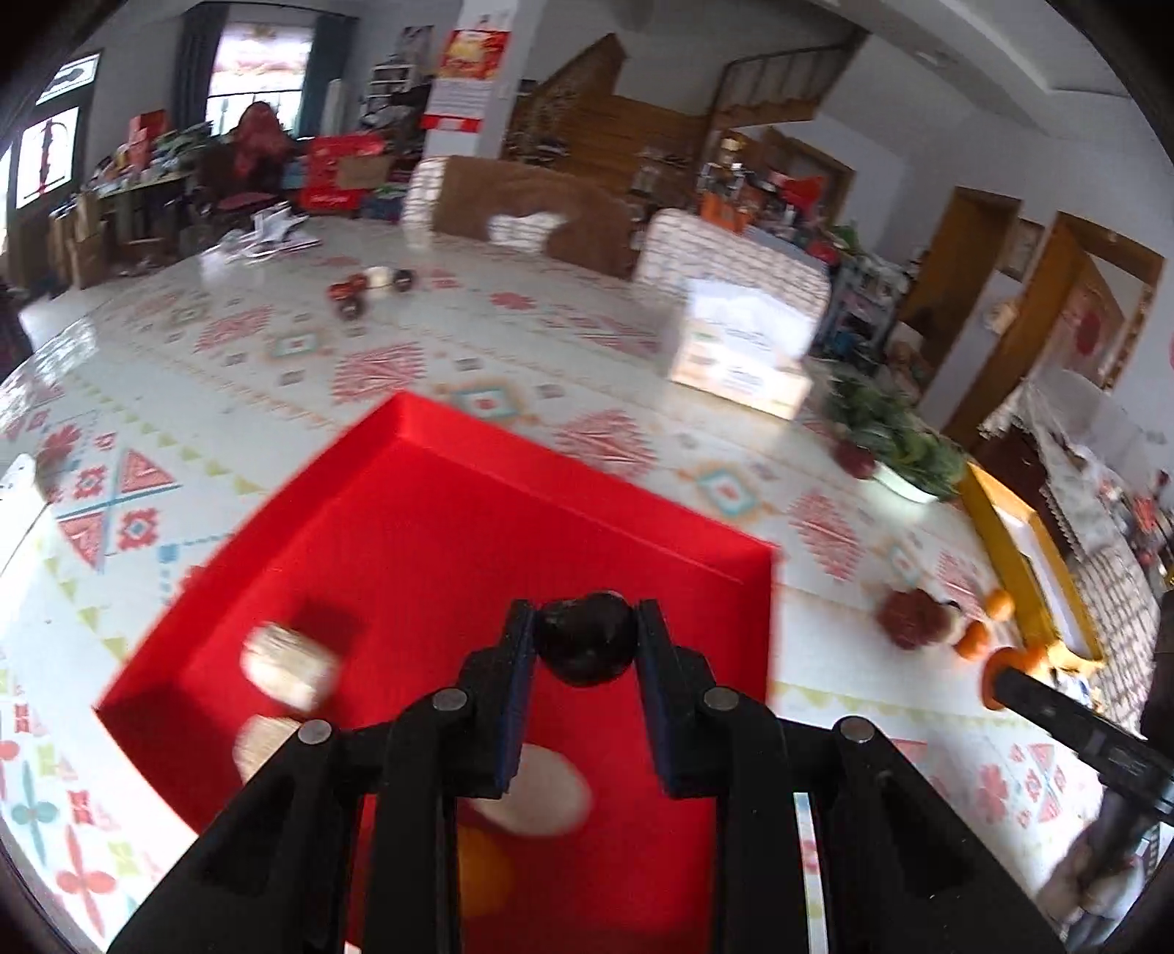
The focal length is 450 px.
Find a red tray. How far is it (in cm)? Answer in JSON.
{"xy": [456, 529], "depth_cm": 22.7}
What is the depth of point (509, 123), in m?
2.039
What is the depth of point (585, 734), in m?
0.169
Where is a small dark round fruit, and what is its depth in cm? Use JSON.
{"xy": [587, 643], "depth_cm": 10.7}
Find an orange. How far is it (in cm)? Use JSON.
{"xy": [481, 873], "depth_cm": 9.7}
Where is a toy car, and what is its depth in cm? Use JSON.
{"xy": [352, 293], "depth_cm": 37.3}
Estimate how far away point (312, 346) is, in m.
0.316
